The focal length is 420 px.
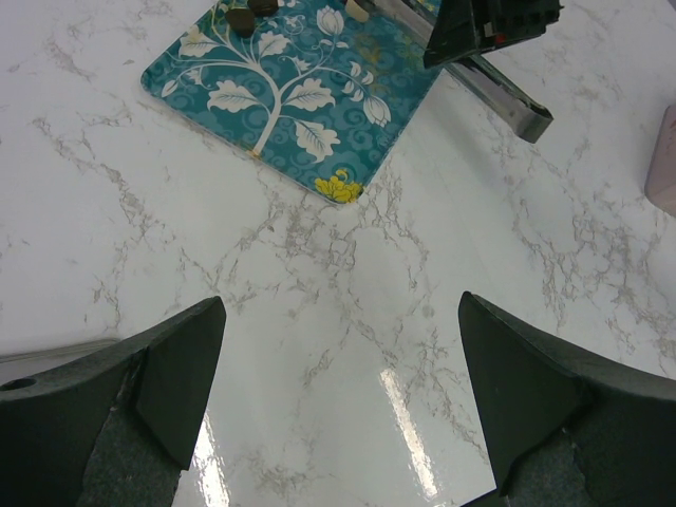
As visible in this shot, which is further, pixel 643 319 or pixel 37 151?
pixel 643 319

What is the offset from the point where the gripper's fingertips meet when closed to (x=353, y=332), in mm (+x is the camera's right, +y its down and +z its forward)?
(11, 54, 243)

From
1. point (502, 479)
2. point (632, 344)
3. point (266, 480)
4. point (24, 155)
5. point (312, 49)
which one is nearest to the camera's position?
point (502, 479)

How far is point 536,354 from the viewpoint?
89 millimetres

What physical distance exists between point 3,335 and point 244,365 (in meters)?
0.201

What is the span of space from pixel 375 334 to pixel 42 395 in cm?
34.3

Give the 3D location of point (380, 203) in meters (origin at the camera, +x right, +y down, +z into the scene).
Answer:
(0.040, -0.056, 0.443)

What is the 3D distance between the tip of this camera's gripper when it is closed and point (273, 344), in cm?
24.4

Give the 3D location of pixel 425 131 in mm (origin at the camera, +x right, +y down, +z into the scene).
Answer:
(96, -146, 486)

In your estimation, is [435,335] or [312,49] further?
[312,49]

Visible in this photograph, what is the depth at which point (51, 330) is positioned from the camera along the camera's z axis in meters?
0.349

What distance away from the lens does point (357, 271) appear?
0.413 meters

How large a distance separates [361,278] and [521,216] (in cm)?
20.4

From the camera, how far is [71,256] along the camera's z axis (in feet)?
1.222

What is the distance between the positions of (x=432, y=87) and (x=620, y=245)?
11.51 inches

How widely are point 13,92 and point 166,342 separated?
469 mm

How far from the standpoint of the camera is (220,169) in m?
0.426

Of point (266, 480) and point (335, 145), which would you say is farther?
point (335, 145)

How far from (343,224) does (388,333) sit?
0.390 feet

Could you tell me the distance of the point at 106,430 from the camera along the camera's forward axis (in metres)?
0.077

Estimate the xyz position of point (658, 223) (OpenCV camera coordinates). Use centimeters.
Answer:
(38.5, -3.9, 49.8)

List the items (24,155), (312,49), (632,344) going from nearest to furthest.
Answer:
(24,155) < (632,344) < (312,49)

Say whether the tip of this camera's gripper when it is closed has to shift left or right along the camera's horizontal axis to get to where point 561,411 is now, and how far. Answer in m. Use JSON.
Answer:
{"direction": "right", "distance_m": 0.043}

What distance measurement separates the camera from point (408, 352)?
394 millimetres

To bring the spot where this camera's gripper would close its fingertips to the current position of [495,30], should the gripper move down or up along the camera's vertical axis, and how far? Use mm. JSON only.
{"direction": "up", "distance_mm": 185}

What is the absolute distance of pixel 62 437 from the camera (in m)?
0.065

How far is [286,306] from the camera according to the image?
0.390m
